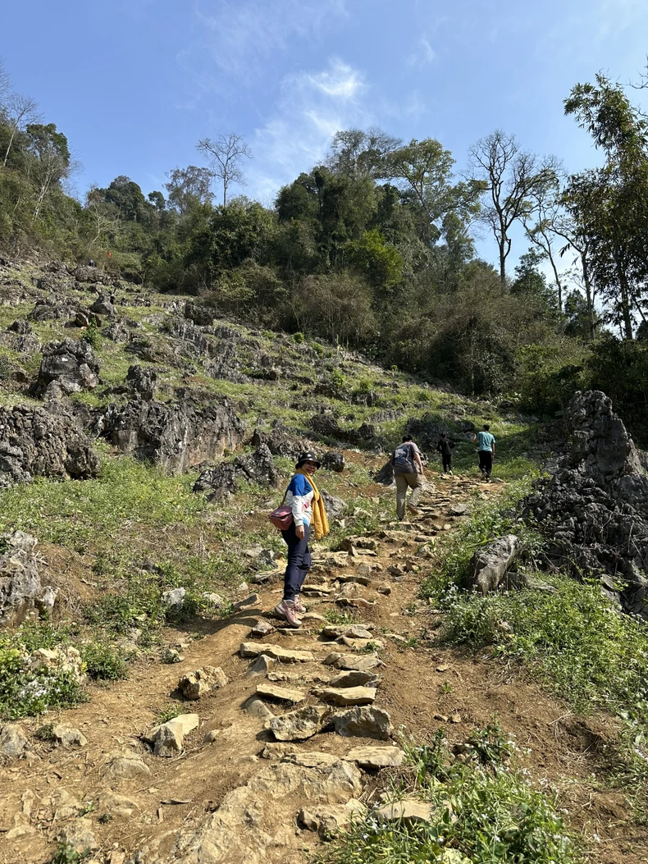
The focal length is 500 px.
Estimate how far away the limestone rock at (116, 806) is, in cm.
241.8
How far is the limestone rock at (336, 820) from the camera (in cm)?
219.7
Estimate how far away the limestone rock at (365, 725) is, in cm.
290.4
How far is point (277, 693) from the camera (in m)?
3.373
